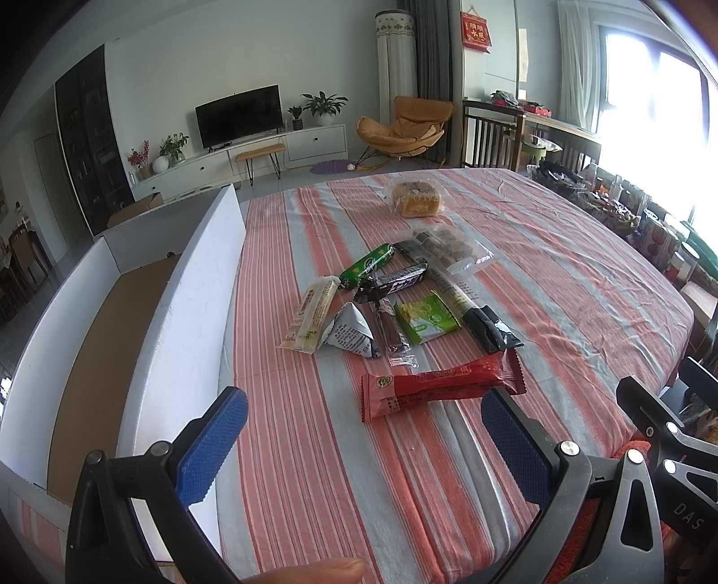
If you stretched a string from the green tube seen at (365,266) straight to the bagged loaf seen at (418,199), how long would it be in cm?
Roughly 19.0 centimeters.
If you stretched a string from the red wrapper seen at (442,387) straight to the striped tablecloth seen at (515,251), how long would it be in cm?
Roughly 29.1 centimeters.
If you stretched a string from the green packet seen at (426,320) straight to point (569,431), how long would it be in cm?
Roughly 18.2 centimeters.
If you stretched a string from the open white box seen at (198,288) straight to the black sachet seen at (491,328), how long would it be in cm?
Roughly 28.6 centimeters.
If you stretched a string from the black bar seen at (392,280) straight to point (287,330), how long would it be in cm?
Roughly 11.8 centimeters.
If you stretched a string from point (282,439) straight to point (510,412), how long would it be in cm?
Roughly 17.9 centimeters.
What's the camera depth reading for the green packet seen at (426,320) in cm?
Roughly 27.3 centimeters.
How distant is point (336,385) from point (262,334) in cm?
Roughly 10.5 centimeters.
